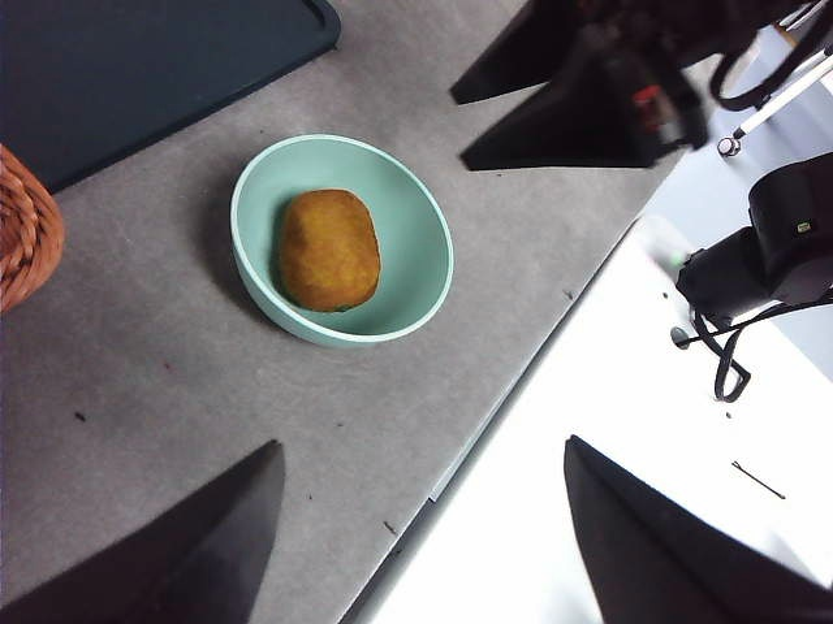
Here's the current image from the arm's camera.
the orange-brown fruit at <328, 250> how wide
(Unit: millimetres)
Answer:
54 millimetres
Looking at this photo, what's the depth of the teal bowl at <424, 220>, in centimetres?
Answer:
Looks like 34.7 centimetres.
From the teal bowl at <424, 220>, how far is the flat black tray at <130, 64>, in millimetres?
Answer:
Somewhere around 192 millimetres.
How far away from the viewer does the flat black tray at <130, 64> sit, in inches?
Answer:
The camera is 13.5 inches from the flat black tray at <130, 64>.
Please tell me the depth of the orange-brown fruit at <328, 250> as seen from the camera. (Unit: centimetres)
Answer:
Roughly 30.9 centimetres from the viewpoint.
